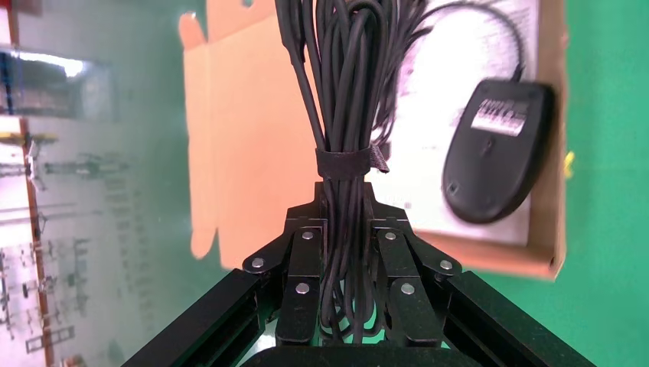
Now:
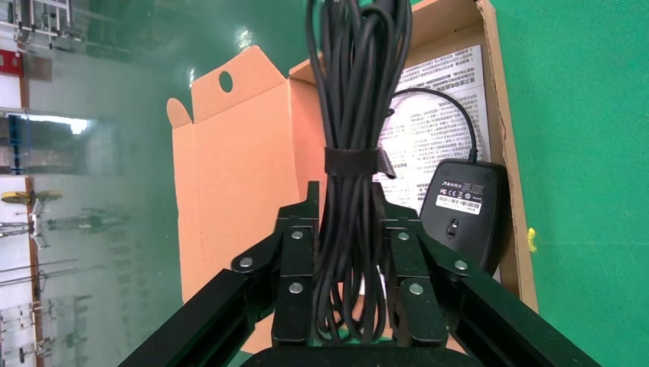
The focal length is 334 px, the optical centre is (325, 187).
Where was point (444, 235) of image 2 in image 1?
[479, 156]
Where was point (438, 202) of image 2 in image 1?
[476, 123]
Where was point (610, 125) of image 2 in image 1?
out of view
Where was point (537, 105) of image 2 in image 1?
[598, 16]
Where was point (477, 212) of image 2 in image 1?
[518, 130]
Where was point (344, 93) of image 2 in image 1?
moved
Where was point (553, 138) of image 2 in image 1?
[611, 52]
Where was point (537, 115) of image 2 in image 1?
[596, 28]
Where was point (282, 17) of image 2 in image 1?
out of view
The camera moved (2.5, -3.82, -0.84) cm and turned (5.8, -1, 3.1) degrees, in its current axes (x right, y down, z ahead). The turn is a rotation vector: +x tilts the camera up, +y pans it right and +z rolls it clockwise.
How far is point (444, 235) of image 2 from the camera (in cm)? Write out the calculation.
Match in image 1: (479, 156)
Lens distortion: small
Without the rotation = (479, 156) rotated by (-5.8, 1, -3.1) degrees = (484, 181)
Parallax in y = 181 - 235 = -54 px
Pixels from centre = 181 - 187 = -6 px
Depth = (focal length * move down - pixels from centre * move ahead) / parallax = (334 * (-3.82) - (-6) * (-0.84)) / (-54) = (-1275.88 - 5.04) / (-54) = -1280.92 / (-54) = 23.7 cm
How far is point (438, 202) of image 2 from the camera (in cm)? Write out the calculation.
Match in image 1: (476, 123)
Lens distortion: small
Without the rotation = (476, 123) rotated by (-5.8, 1, -3.1) degrees = (478, 149)
Parallax in y = 149 - 202 = -53 px
Pixels from centre = 149 - 187 = -38 px
Depth = (focal length * move down - pixels from centre * move ahead) / parallax = (334 * (-3.82) - (-38) * (-0.84)) / (-53) = (-1275.88 - 31.92) / (-53) = -1307.8 / (-53) = 24.7 cm
